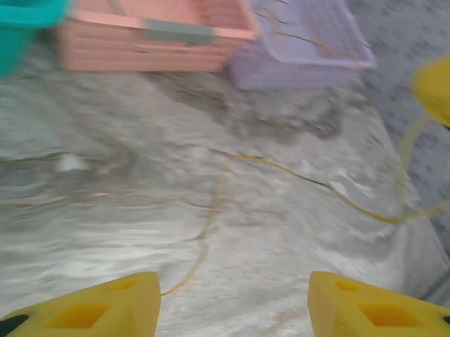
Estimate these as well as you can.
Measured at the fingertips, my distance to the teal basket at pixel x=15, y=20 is 20 centimeters.
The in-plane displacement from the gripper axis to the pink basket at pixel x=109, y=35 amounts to 11 centimeters to the left and 8 centimeters up.
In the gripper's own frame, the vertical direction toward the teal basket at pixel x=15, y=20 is up.
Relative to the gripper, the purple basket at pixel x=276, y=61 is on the right.
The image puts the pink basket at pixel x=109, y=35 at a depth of 25 centimeters.
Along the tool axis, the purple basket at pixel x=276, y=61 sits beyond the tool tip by 30 centimeters.
